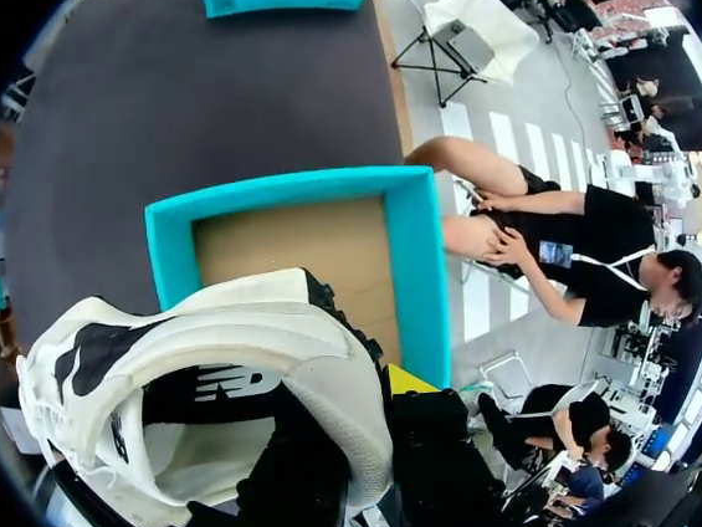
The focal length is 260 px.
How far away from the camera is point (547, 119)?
1591mm

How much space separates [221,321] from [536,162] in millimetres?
2235

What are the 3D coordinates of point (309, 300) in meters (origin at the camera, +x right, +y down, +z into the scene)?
(-0.020, 0.018, 0.127)

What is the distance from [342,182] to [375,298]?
0.205 m

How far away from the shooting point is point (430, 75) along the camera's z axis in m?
1.245

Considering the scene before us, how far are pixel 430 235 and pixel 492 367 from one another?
5.782 ft

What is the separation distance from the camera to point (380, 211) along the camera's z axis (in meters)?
0.391

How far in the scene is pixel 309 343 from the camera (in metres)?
0.080

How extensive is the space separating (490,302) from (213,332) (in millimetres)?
1718

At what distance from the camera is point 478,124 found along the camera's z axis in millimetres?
1368

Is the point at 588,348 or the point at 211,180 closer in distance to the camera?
the point at 211,180

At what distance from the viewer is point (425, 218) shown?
287 millimetres

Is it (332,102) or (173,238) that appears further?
(332,102)

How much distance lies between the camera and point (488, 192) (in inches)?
30.48

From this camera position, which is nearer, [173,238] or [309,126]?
[173,238]

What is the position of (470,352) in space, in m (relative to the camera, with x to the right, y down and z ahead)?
(0.768, 0.579, 1.506)

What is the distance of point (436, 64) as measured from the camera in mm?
1172
